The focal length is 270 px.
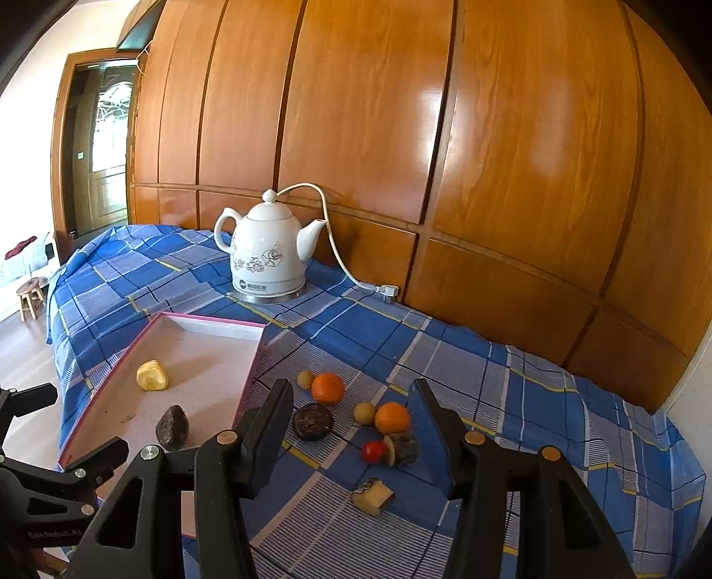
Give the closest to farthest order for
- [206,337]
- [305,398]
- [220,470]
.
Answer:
[220,470]
[305,398]
[206,337]

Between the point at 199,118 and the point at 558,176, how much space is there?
1005mm

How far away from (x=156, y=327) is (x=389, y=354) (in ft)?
1.221

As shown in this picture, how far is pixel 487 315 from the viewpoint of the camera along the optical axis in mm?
494

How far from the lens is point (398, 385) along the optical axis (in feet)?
1.193

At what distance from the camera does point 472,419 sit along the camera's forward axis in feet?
1.051

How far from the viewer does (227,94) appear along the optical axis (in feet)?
1.830

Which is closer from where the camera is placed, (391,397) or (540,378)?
(391,397)

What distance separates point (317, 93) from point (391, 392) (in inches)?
24.07

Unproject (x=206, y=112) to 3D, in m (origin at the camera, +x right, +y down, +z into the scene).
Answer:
(-0.466, -0.645, 0.617)

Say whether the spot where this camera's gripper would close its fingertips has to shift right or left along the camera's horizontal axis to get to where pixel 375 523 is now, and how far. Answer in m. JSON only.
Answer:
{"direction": "right", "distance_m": 0.023}

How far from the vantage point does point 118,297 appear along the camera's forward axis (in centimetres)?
43.2

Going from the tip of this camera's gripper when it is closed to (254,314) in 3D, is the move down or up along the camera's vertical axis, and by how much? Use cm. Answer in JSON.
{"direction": "up", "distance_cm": 3.1}

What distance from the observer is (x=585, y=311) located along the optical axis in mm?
381

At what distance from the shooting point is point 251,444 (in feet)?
0.230

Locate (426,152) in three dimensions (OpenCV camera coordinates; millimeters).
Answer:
(139, -292, 426)

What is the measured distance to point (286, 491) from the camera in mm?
214

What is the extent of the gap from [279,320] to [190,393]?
0.650 ft

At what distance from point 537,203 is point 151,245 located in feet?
3.287

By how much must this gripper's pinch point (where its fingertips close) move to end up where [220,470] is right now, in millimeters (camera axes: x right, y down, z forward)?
(-36, 6, -72)

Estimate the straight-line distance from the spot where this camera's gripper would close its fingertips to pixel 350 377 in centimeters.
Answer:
24.0

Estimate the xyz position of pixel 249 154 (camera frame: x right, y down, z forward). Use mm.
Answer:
(-272, -422, 614)

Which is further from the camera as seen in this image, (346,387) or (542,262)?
(542,262)

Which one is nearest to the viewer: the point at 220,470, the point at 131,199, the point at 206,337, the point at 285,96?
the point at 220,470

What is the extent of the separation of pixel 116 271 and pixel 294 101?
2.047 feet

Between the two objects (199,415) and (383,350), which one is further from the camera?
(383,350)

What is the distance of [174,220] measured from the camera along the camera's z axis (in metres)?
0.912
